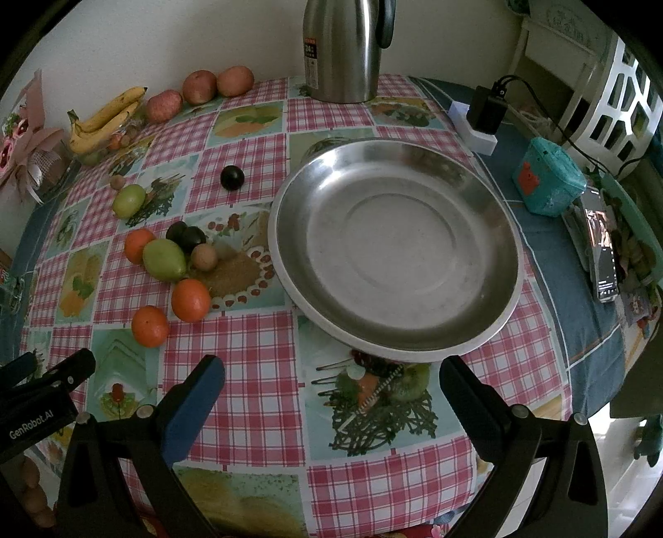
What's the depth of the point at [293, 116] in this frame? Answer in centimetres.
32 centimetres
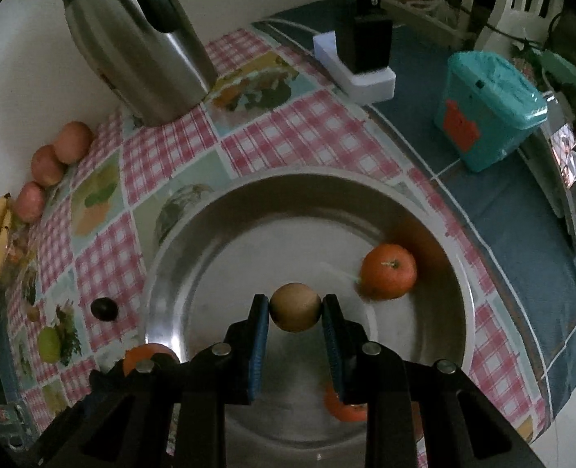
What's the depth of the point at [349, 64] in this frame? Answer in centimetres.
19 centimetres
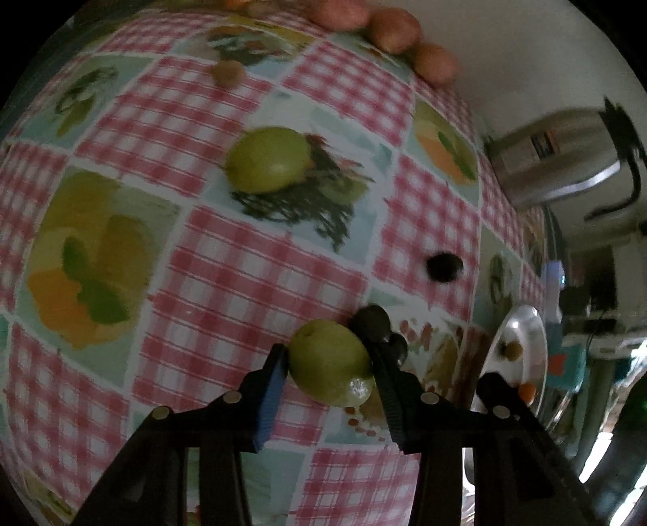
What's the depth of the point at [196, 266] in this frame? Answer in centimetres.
13 centimetres
